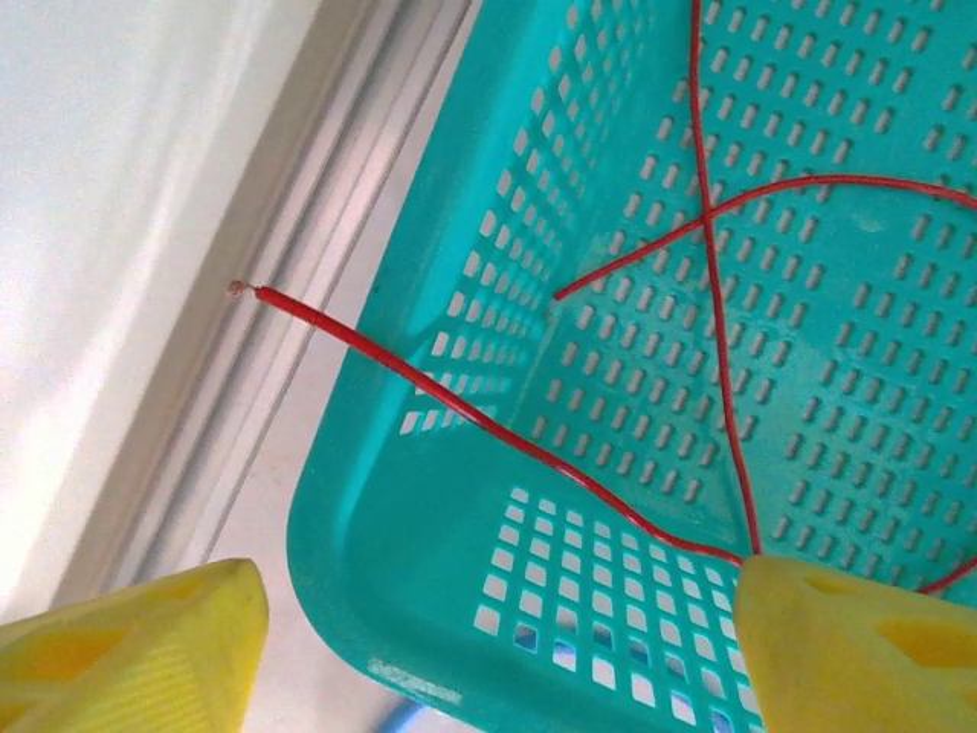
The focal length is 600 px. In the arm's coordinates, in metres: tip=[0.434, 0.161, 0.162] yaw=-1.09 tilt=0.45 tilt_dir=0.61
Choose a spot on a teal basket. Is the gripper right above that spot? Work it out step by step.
Teal basket: at (466, 576)
Where the gripper would land: (520, 455)
Error right in the picture ≈ -0.013 m
Error up in the picture ≈ -0.023 m
Picture right, in the arm's axes = (cos(yaw), sin(yaw)) = (cos(-1.09), sin(-1.09)) = (0.462, -0.887)
Picture up, in the arm's axes = (-sin(yaw), cos(yaw)) = (0.887, 0.462)
Move = error right × picture right + error up × picture up = -0.013 × (0.462, -0.887) + (-0.023) × (0.887, 0.462) = (-0.026, 0.001) m
New position = tip + move = (0.434, 0.161) + (-0.026, 0.001) = (0.408, 0.162) m
Length of the move = √((-0.026)² + 0.001²) = 0.026 m
Lined up (within 0.02 m)? 0.026 ≥ 0.02, so no
